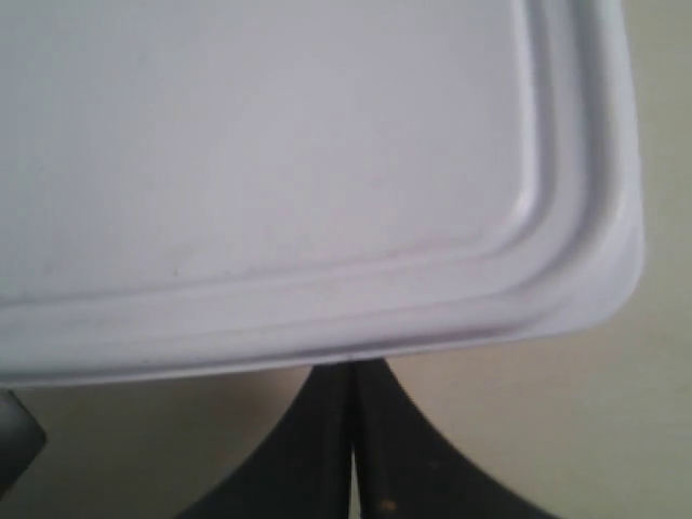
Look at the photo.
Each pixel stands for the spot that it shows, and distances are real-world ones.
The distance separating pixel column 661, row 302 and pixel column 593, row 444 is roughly 4.0cm.
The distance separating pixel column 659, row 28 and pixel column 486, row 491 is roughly 14.5cm.
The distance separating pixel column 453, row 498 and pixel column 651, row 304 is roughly 10.0cm.
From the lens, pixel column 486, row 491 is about 6.5cm away.
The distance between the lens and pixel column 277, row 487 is 6.7cm.
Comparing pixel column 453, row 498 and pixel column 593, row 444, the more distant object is pixel column 593, row 444.
